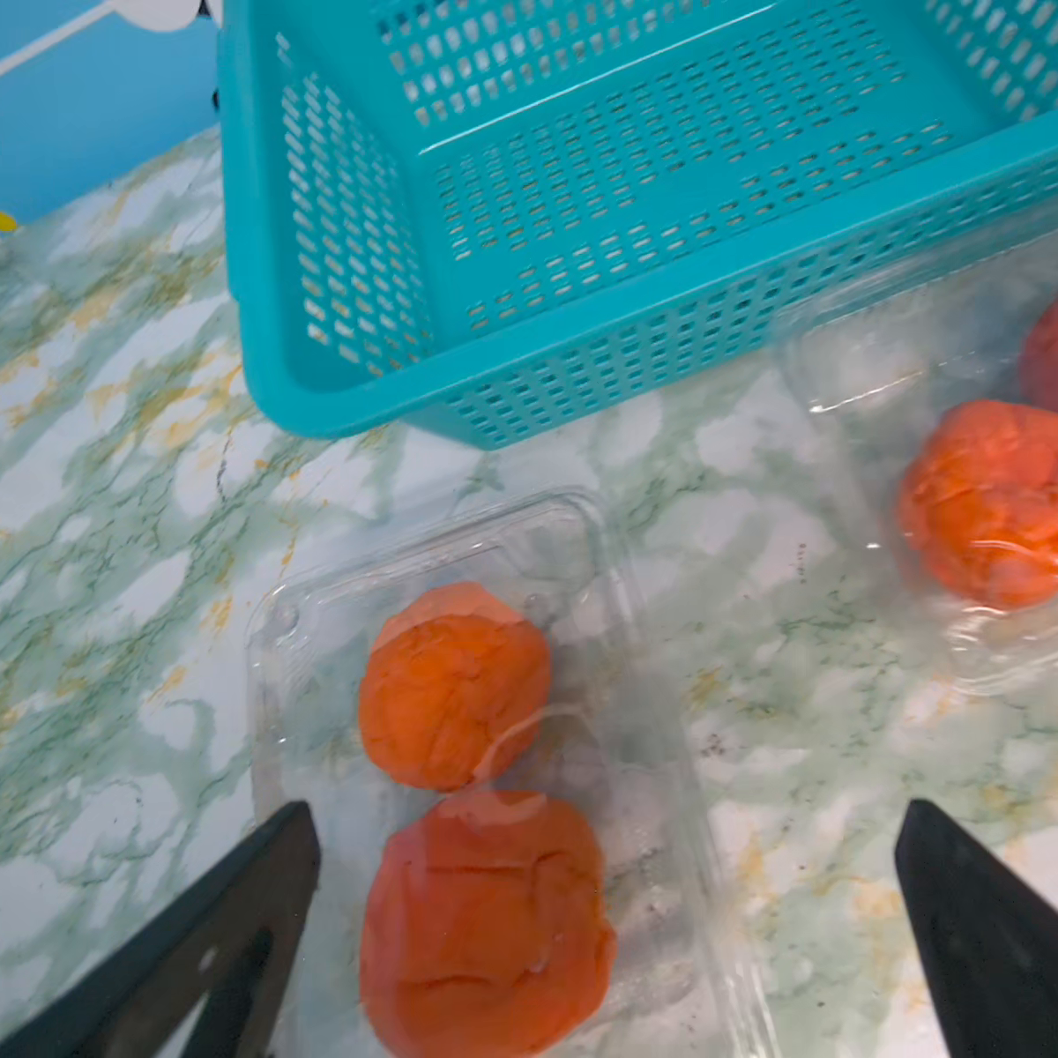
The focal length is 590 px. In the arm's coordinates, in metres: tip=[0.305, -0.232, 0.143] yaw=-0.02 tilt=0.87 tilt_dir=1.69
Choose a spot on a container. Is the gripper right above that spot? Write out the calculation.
Container: pixel (609, 758)
Going straight down, the gripper lands at: (655, 786)
Error right in the image ≈ -0.017 m
Error up in the image ≈ 0.009 m
Image right, in the arm's axes = (cos(yaw), sin(yaw)) = (cos(-0.02), sin(-0.02)) = (1.000, -0.020)
Image up, in the arm's axes = (-sin(yaw), cos(yaw)) = (0.020, 1.000)
Move = error right × image right + error up × image up = -0.017 × (1.000, -0.020) + 0.009 × (0.020, 1.000) = (-0.017, 0.009) m
New position = tip + move = (0.305, -0.232) + (-0.017, 0.009) = (0.288, -0.223) m
Length of the move = √((-0.017)² + 0.009²) = 0.019 m
Lined up (within 0.02 m)? 0.019 < 0.02, so yes
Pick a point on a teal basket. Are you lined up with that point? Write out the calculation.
Teal basket: pixel (540, 196)
Going straight down, the gripper lands at: (655, 786)
Error right in the image ≈ -0.052 m
Error up in the image ≈ 0.275 m
Image right, in the arm's axes = (cos(yaw), sin(yaw)) = (cos(-0.02), sin(-0.02)) = (1.000, -0.020)
Image up, in the arm's axes = (-sin(yaw), cos(yaw)) = (0.020, 1.000)
Move = error right × image right + error up × image up = -0.052 × (1.000, -0.020) + 0.275 × (0.020, 1.000) = (-0.046, 0.276) m
New position = tip + move = (0.305, -0.232) + (-0.046, 0.276) = (0.259, 0.044) m
Length of the move = √((-0.046)² + 0.276²) = 0.280 m
Lined up (within 0.02 m)? 0.280 ≥ 0.02, so no
